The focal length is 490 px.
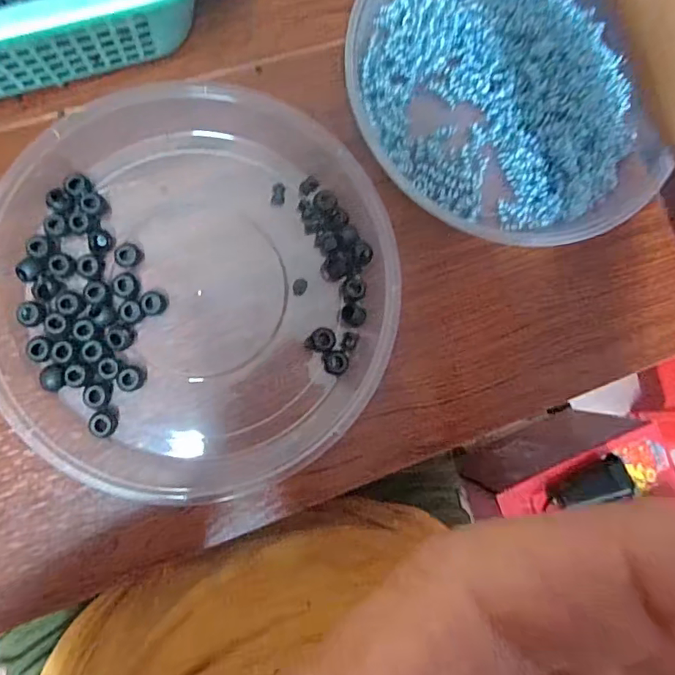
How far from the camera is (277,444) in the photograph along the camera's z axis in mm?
309

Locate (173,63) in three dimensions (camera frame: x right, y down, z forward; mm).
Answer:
(-111, -186, 311)

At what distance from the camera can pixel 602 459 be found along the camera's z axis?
21.15 inches

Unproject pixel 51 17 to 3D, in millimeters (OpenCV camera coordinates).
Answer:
(-132, -148, 205)

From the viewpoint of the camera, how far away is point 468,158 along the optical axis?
0.333 m

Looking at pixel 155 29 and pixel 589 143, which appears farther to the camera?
pixel 589 143

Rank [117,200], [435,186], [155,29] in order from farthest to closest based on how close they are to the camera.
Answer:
[435,186], [117,200], [155,29]

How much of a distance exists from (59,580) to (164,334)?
0.150m

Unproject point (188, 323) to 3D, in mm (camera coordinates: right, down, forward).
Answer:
(-94, -9, 305)

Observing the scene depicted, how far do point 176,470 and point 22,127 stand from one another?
23.6cm

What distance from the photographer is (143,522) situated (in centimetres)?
29.5

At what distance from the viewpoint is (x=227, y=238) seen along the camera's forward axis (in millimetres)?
311

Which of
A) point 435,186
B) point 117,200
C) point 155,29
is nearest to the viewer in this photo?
point 155,29

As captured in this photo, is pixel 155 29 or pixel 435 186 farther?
pixel 435 186

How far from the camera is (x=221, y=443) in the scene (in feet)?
0.988

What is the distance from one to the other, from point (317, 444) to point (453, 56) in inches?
10.86

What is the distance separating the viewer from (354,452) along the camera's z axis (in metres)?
0.324

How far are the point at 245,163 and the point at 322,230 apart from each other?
6.8 cm

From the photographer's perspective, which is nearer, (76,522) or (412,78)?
(76,522)

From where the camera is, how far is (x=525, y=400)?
13.49 inches

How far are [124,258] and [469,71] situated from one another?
0.864 ft

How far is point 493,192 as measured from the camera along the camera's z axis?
34.0 cm

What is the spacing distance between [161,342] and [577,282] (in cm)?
28.2
